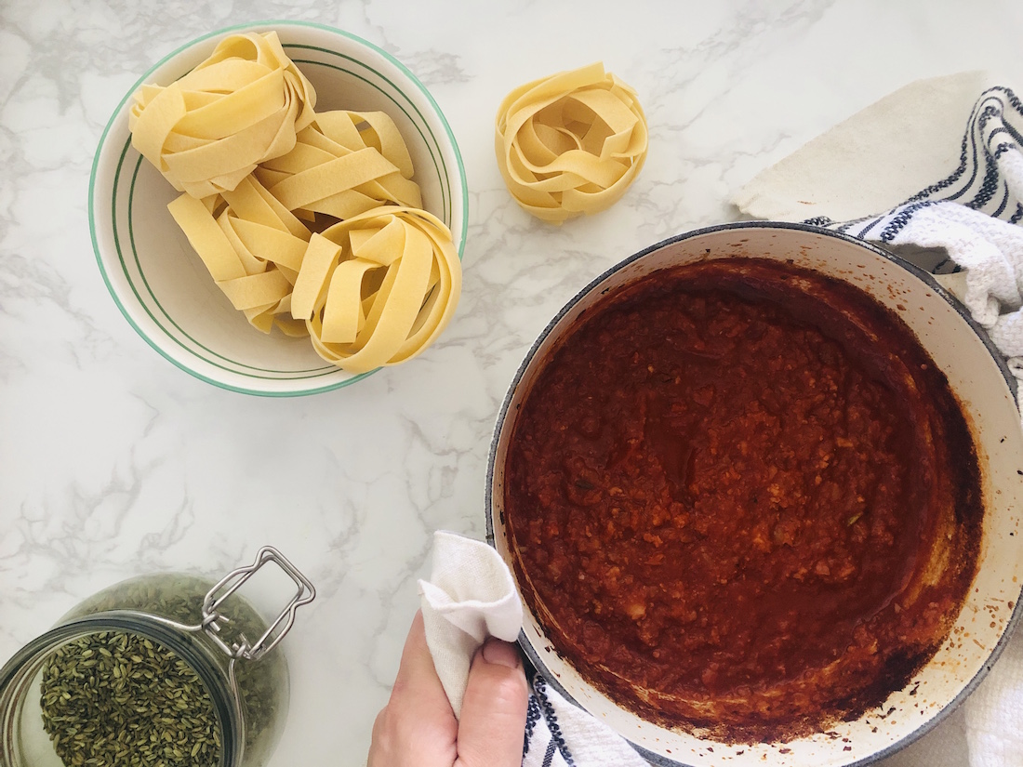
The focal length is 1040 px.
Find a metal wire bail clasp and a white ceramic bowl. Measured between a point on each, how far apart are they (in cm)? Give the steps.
Metal wire bail clasp: at (274, 627), depth ≈ 44.8 cm
White ceramic bowl: at (169, 255), depth ≈ 46.5 cm
Offset across the image ≈ 17.1 cm
Depth offset = 46.5 - 44.8 = 1.7 cm
Total distance = √(offset across the image² + depth offset²) = √(17.1² + 1.7²) = 17.2 cm
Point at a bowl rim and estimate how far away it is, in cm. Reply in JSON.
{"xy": [121, 160], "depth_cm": 43.2}
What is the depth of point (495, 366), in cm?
50.5
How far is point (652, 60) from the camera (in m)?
0.513
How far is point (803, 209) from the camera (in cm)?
49.8
